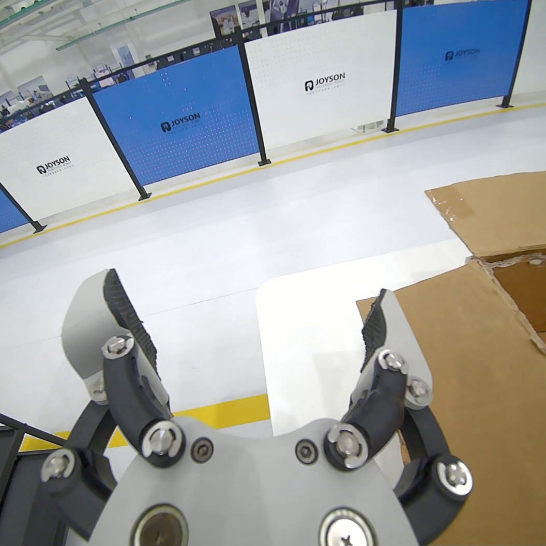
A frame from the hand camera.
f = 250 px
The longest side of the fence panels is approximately 1.40m.
